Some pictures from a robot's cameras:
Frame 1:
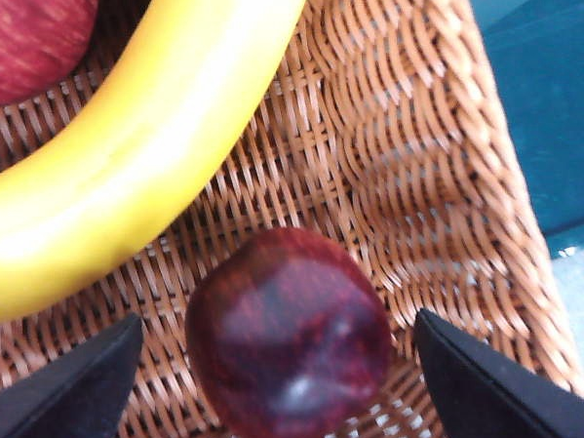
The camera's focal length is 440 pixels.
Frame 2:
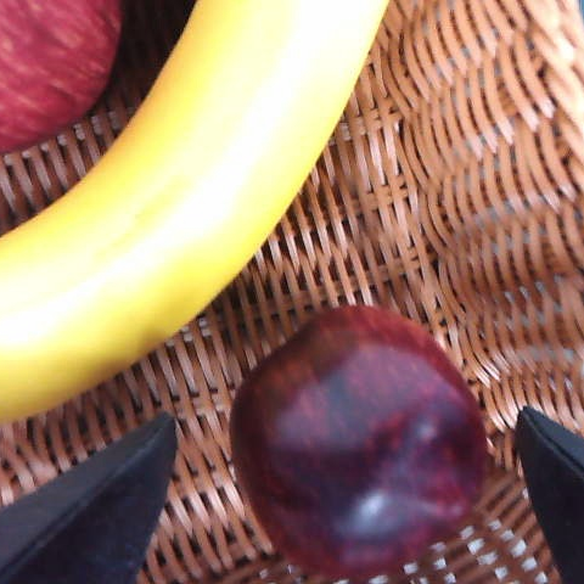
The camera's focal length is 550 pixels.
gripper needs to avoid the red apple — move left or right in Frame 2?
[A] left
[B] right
B
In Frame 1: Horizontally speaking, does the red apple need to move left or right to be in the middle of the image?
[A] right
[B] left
A
